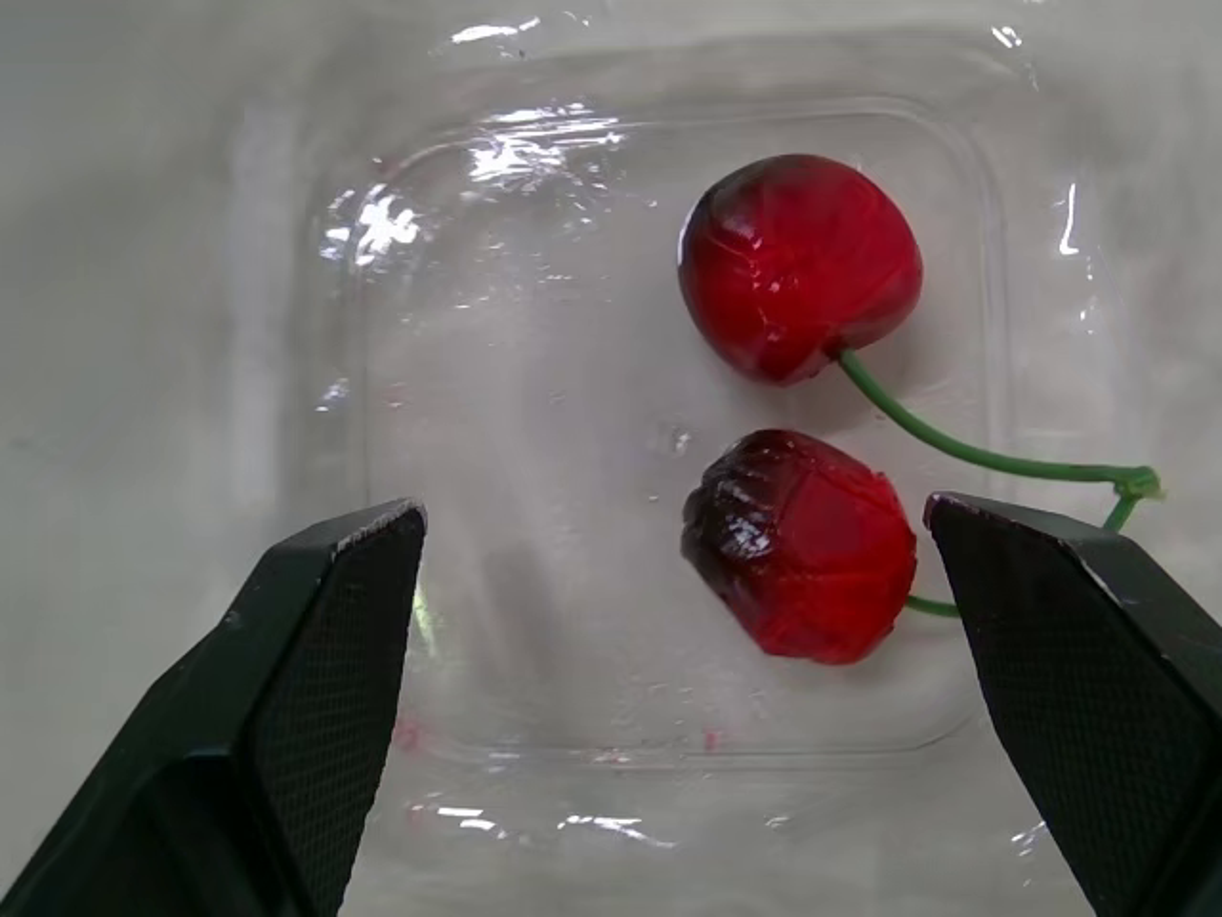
check: width of the red cherry at <799, 258> < 8 cm?
1. Yes
2. No
Answer: 1. Yes
Based on this photo, what's the distance between the red cherry at <799, 258> and the green cherry stem at <1135, 486>?
1. 2.8 cm
2. 5.9 cm
Answer: 2. 5.9 cm
